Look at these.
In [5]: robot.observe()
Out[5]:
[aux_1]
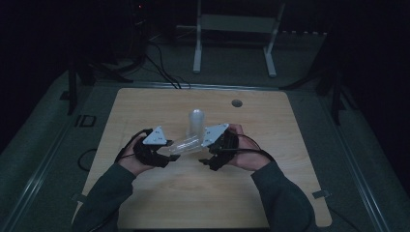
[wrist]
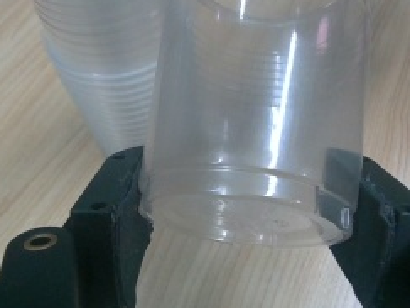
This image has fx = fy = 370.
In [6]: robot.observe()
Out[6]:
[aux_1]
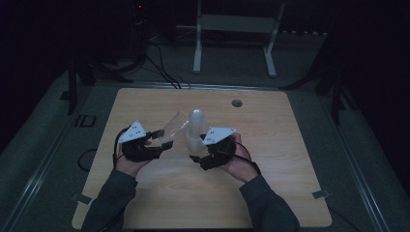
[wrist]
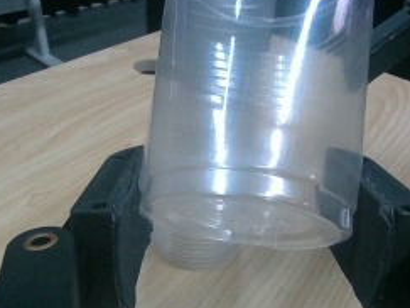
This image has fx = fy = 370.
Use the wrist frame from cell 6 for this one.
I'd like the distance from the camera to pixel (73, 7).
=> About 2312 millimetres
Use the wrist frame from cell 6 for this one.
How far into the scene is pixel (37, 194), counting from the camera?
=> About 298 millimetres
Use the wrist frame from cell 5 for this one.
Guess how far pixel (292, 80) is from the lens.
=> About 76 millimetres
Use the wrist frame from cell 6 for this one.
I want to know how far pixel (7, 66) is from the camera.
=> About 1705 millimetres
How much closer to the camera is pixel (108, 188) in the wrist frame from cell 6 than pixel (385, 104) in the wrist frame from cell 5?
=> 172 millimetres
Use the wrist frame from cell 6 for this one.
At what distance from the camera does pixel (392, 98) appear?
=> About 495 millimetres
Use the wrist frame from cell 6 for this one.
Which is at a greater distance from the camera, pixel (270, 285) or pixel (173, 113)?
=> Pixel (270, 285)
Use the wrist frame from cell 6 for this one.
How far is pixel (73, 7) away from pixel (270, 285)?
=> About 2454 millimetres
